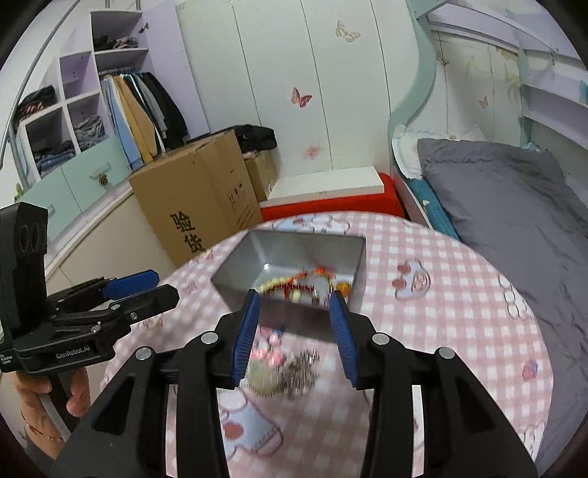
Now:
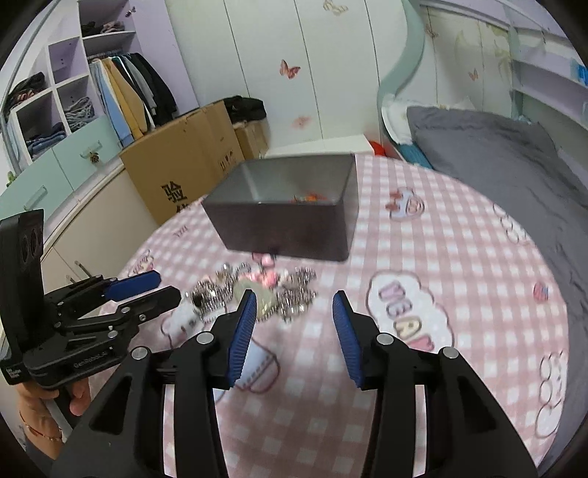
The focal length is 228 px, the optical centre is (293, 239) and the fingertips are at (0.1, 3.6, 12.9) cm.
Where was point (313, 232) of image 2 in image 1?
[319, 313]
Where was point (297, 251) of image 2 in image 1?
[303, 331]
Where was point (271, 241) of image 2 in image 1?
[279, 320]
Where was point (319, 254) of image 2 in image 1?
[323, 336]
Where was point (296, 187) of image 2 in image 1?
[304, 258]
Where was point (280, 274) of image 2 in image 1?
[286, 355]
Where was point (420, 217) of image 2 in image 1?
[425, 296]
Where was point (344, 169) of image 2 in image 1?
[355, 253]
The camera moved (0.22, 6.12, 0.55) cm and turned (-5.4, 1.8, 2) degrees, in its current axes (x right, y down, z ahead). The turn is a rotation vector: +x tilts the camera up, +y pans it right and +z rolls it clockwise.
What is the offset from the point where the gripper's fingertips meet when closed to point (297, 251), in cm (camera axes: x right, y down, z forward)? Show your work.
Same point in image 1: (303, 331)
Lens distortion: too large to triangulate
Depth by eye ≈ 21.3 cm
Right of the camera = (x - centre x) · depth / focal length = (297 - 293) · 21.3 / 228 = 0.4 cm
Down from the camera = (y - centre y) · depth / focal length = (251 - 239) · 21.3 / 228 = 1.1 cm
From the fingertips = (right, down, depth) - fingertips = (0.4, 1.1, 21.3) - (0.1, 3.6, 12.9) = (0.3, -2.5, 8.4) cm
Between the fingers? no
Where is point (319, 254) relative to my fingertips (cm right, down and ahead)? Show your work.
Same point in image 1: (323, 336)
Lens distortion: too large to triangulate
Depth by eye ≈ 20.6 cm
Right of the camera = (x - centre x) · depth / focal length = (319 - 293) · 20.6 / 228 = 2.3 cm
Down from the camera = (y - centre y) · depth / focal length = (254 - 239) · 20.6 / 228 = 1.4 cm
From the fingertips = (right, down, depth) - fingertips = (2.3, 1.4, 20.6) - (0.1, 3.6, 12.9) = (2.2, -2.2, 7.7) cm
Between the fingers? no
